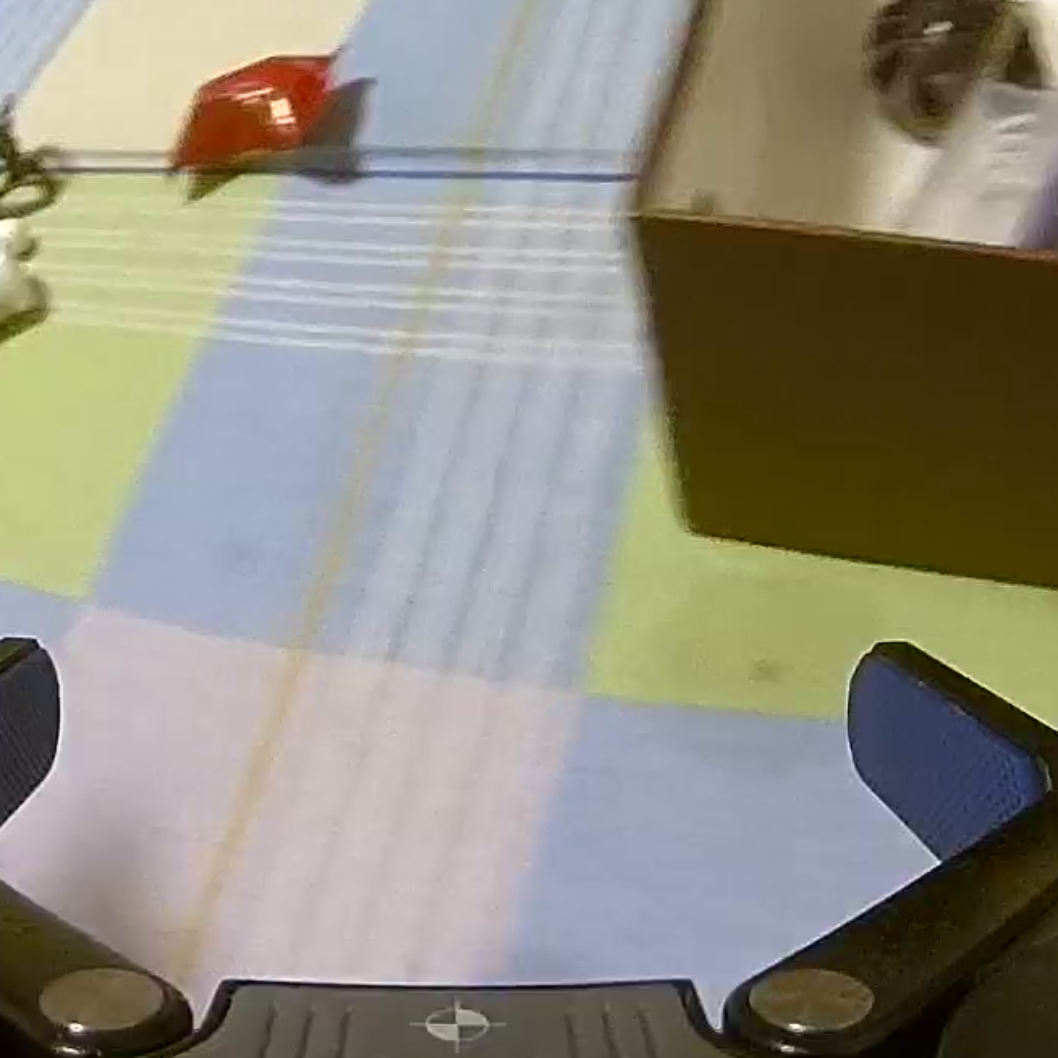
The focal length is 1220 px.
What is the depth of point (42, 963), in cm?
6.1
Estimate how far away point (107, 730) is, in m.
0.305
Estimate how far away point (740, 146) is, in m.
0.300
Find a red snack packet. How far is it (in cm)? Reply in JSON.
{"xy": [264, 105], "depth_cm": 41.2}
